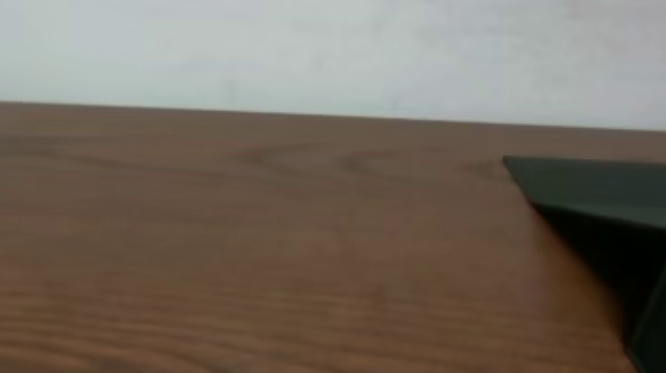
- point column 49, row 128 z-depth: 54.1 centimetres.
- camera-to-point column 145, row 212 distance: 43.4 centimetres.
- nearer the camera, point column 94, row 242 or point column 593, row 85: Point column 94, row 242.
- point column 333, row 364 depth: 32.5 centimetres.
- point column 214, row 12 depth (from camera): 55.8 centimetres.
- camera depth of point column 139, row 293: 35.9 centimetres.
